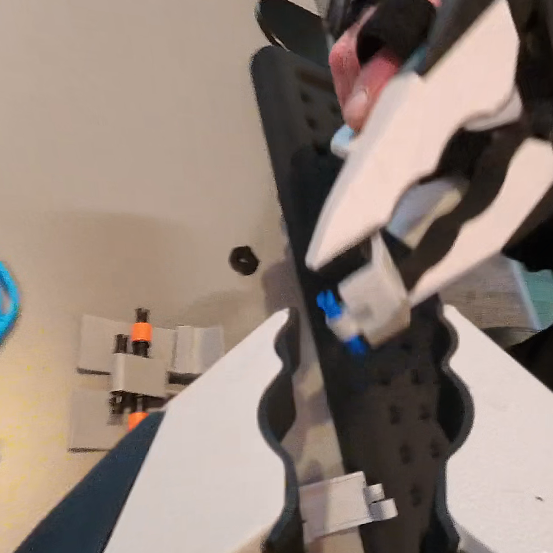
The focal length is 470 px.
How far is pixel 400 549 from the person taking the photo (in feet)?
0.659

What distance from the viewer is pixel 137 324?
21.2 centimetres

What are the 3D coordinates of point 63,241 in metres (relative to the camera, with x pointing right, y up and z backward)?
(-0.088, 0.011, -0.234)

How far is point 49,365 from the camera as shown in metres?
0.203

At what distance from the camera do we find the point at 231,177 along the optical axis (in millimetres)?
300

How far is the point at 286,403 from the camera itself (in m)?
0.104

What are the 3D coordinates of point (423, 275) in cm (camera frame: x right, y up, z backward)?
(5.2, 0.0, -16.1)

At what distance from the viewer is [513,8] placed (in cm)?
15.6

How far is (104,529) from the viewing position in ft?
0.232

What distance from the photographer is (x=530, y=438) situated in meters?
0.075

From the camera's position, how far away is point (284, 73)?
1.115 ft
